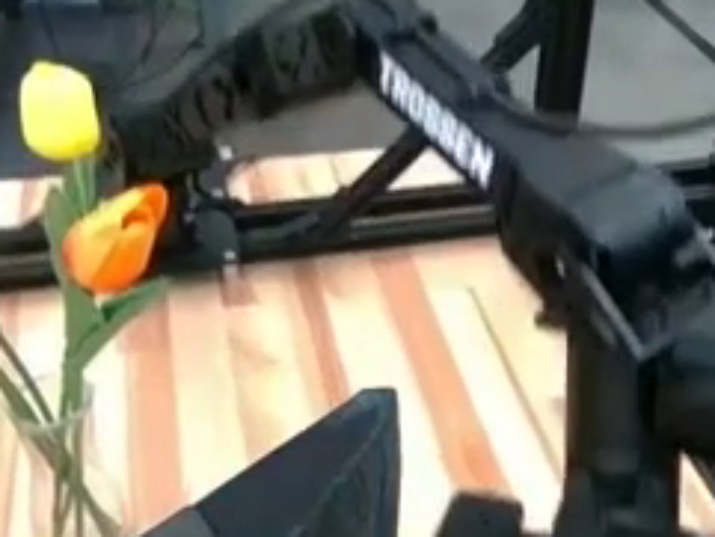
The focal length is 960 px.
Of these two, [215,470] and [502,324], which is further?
[502,324]

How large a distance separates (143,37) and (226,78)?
2.33 meters

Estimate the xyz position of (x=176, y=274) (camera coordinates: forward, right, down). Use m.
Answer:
(0.902, -0.159, 0.005)

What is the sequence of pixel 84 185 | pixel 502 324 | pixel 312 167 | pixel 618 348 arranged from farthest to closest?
pixel 312 167 > pixel 502 324 > pixel 84 185 > pixel 618 348

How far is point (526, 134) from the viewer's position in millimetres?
473

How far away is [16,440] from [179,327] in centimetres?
16.0

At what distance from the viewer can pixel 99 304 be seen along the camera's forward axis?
0.50 meters

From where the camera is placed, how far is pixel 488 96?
49.1 centimetres

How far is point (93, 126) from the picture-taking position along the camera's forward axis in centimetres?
50.1

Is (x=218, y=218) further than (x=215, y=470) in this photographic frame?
Yes

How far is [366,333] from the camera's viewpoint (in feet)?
2.74

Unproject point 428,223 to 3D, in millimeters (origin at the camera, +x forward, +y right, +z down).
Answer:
(945, 73, -44)

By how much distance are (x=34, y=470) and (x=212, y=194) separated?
13.32 inches

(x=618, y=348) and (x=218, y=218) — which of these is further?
(x=218, y=218)

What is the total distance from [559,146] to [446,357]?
14.67 inches

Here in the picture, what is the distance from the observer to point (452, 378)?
0.79 m

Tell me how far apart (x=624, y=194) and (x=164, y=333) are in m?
0.50

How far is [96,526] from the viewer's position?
26.31 inches

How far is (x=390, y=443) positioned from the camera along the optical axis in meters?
0.10

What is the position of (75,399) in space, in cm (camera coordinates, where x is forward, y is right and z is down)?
(55.7, -15.2, 7.2)

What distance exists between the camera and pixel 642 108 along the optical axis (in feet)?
10.01

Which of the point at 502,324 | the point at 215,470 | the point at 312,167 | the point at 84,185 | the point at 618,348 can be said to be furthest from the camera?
the point at 312,167

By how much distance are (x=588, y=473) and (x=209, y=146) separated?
1.508 ft
